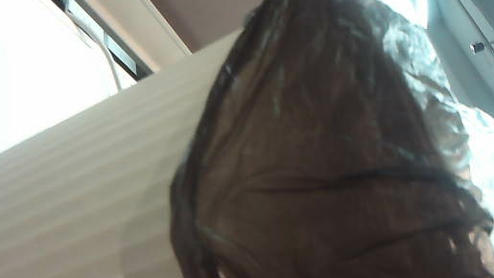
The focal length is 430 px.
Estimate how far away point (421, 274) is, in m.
0.121
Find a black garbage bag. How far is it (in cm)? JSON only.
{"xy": [323, 192], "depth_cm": 12.6}
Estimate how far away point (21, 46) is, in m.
0.396
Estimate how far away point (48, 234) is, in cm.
17.6
